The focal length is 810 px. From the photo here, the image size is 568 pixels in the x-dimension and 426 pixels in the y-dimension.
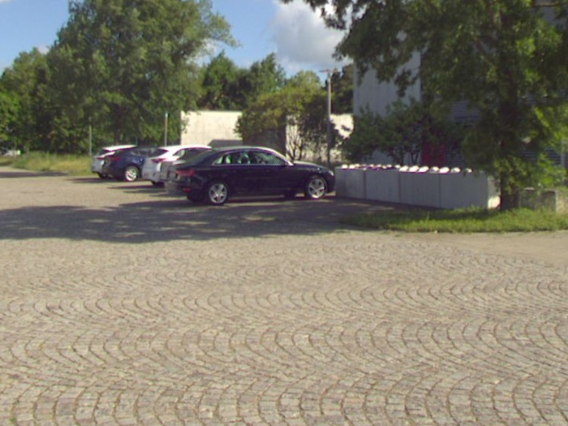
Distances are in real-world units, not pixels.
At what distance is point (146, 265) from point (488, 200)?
980 cm

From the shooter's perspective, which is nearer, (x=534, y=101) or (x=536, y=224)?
(x=536, y=224)

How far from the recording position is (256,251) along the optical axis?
1104 centimetres

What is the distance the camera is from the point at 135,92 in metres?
41.7

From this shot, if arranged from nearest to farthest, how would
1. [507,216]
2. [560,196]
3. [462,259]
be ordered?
[462,259] < [507,216] < [560,196]

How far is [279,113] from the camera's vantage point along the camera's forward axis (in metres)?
34.9

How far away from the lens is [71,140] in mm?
73821

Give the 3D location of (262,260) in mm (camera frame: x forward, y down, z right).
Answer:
(10073, 566, -278)

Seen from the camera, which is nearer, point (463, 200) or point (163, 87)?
point (463, 200)

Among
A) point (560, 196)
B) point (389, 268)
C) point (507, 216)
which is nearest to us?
point (389, 268)

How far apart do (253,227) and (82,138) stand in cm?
6435

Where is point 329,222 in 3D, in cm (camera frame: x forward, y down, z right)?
(1537, 16, 84)

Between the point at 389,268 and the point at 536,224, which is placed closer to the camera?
the point at 389,268

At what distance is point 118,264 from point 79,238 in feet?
11.4

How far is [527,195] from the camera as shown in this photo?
1702 centimetres

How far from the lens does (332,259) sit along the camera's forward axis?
33.8 feet

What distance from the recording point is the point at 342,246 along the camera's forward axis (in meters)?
11.6

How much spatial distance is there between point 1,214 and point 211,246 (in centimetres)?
960

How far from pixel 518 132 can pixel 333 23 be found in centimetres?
380

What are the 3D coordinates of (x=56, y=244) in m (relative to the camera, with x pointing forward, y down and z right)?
(12.07, 0.45, -3.42)

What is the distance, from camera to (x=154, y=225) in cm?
1510

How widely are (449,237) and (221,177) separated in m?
9.10

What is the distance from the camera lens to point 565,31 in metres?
13.6
